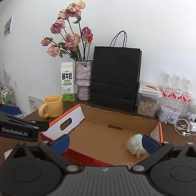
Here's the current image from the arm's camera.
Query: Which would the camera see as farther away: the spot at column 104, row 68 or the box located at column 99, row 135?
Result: The more distant is the spot at column 104, row 68.
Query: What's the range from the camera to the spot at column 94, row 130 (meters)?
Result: Close to 0.420 meters.
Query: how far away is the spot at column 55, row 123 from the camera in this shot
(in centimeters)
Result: About 34.1 centimeters from the camera.
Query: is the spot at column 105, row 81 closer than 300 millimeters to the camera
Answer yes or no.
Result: no
